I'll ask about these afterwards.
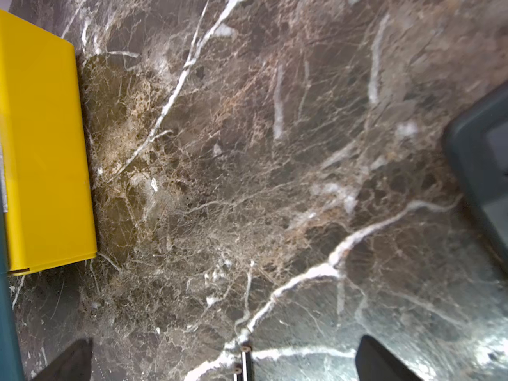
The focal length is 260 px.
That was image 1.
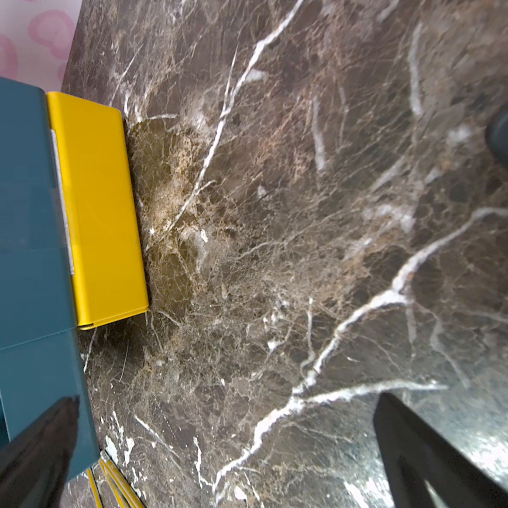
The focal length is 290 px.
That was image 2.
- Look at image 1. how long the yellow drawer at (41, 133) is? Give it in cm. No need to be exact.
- About 21cm.
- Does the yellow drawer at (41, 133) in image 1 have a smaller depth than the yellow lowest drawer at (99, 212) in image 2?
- Yes.
